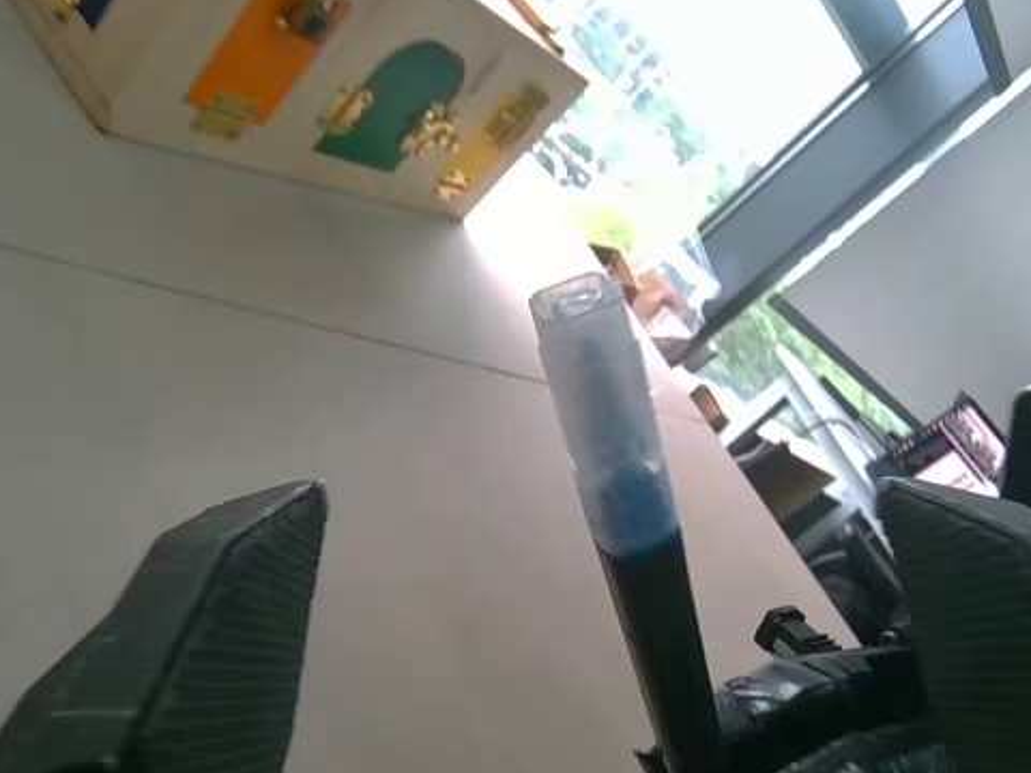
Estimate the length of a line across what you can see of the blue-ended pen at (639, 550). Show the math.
True size ≈ 1.1 cm
Endpoints: (601, 561), (682, 538)
Apparent size = √((682 − 601)² + (561 − 538)²) = 84 px
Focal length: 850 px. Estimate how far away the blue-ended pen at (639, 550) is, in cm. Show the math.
Depth = focal length × true size / apparent size = 850 × 1.1 / 84 = 11.1 cm
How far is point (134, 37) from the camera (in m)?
0.313
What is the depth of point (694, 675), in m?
0.129
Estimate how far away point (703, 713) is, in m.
0.132
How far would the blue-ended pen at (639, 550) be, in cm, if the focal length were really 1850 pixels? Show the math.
Depth = focal length × true size / apparent size = 1850 × 1.1 / 84 = 24.2 cm
